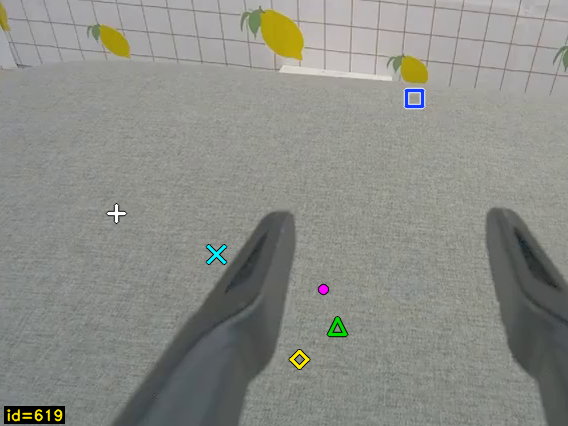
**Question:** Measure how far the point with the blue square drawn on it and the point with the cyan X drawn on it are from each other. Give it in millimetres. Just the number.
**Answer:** 225

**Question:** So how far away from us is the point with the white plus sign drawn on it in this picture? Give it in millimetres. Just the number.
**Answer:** 286

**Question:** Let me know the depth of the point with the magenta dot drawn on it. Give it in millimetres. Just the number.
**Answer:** 232

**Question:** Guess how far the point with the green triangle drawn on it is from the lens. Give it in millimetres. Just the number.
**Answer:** 217

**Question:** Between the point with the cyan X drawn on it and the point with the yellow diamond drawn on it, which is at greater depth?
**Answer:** point with the cyan X drawn on it

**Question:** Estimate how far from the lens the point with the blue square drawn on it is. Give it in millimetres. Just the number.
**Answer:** 389

